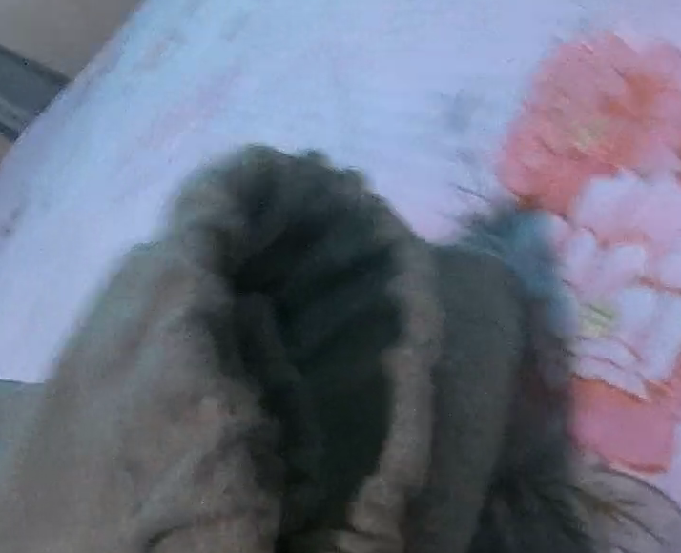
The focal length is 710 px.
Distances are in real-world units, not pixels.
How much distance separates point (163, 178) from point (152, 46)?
0.40 m

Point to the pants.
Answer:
(300,394)

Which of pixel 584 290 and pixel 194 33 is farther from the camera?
pixel 194 33

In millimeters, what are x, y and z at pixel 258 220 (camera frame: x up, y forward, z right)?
(11, 133, -15)

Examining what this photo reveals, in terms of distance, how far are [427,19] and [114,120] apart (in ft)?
1.66

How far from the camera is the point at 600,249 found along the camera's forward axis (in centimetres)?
15.9

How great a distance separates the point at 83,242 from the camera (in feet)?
1.80

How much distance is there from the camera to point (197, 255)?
0.13 metres

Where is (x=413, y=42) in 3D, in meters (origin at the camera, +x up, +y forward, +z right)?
(0.098, 0.284, 0.031)

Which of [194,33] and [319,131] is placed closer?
[319,131]

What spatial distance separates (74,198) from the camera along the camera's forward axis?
66.8cm

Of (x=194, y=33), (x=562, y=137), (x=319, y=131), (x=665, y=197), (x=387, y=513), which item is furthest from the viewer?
(x=194, y=33)

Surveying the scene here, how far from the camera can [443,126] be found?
0.23 m

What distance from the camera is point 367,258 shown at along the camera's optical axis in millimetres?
134

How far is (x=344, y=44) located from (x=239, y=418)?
0.27 meters

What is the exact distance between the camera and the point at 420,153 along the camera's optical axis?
0.775 feet

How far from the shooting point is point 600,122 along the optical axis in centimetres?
18.0

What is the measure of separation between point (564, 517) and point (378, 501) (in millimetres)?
46
